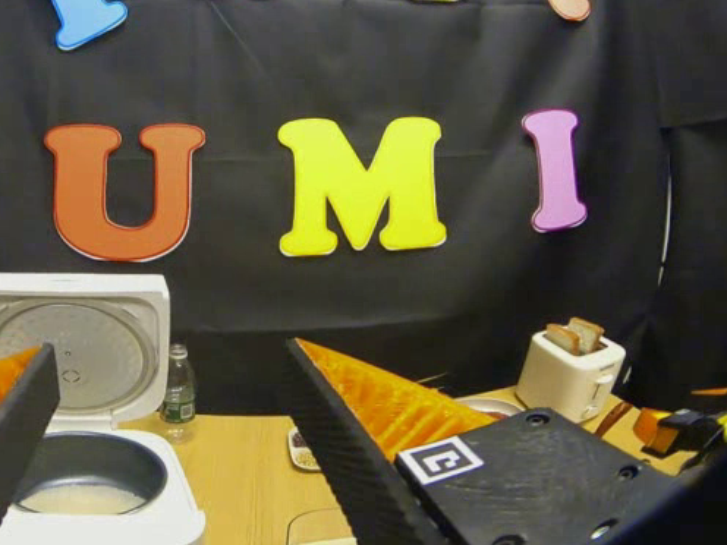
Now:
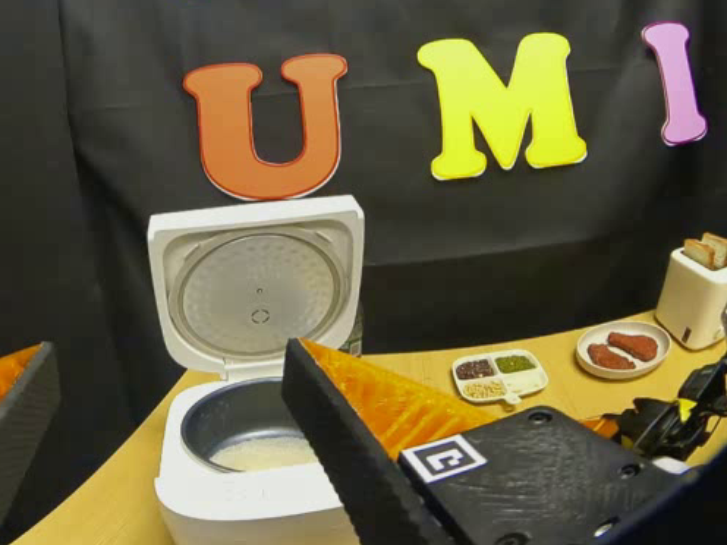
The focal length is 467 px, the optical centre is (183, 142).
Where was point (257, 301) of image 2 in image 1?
[66, 362]
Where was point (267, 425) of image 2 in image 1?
[85, 473]
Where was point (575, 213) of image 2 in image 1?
[432, 292]
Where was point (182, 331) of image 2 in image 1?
out of view
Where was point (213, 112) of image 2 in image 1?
[69, 170]
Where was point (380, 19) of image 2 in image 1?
[246, 94]
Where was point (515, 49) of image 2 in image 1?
[381, 132]
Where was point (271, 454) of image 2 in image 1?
[88, 501]
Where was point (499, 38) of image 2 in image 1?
[366, 120]
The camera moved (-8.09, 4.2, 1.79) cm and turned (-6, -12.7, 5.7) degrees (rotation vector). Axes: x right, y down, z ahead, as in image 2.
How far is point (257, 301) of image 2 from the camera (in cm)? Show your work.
Same point in image 1: (66, 362)
Lens distortion: too large to triangulate
Depth ~ 49.6 cm
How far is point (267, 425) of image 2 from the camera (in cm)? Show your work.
Same point in image 1: (85, 473)
Lens distortion: too large to triangulate
Depth ~ 47.9 cm
